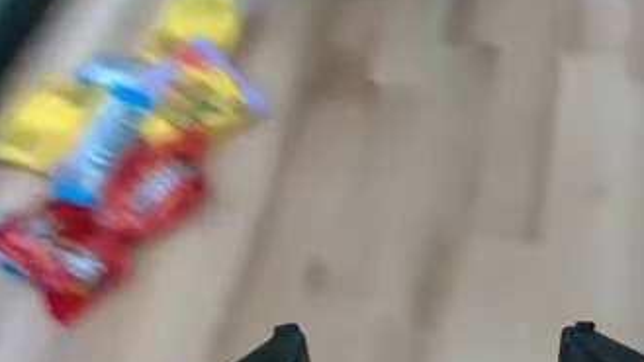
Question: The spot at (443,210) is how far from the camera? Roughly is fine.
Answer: 39 cm

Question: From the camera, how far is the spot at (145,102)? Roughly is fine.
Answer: 46 cm

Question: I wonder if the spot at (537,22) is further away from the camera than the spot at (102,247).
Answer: Yes

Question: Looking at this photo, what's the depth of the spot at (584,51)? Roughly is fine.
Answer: 44 cm

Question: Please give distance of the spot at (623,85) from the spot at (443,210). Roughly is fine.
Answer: 16 cm

